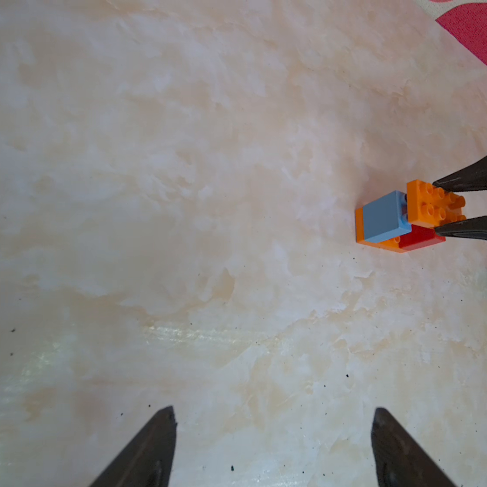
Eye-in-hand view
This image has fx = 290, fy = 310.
If a curtain were drawn across the photo starting from the left edge, would the red brick @ <419, 240> be hidden before the centre is?
Answer:
No.
Someone directly behind the camera, looking where it looks, wants to face the orange plate @ <358, 229>. Should they turn left or right?
Answer:
Right.
Which side of the gripper, right or left, faces away from the red brick @ <419, 240> in the camera image?
Answer:
Left.
If every pixel's y were replaced by height minus y, which side would the light blue brick @ <382, 218> land on, right or left?
Answer:
Right.
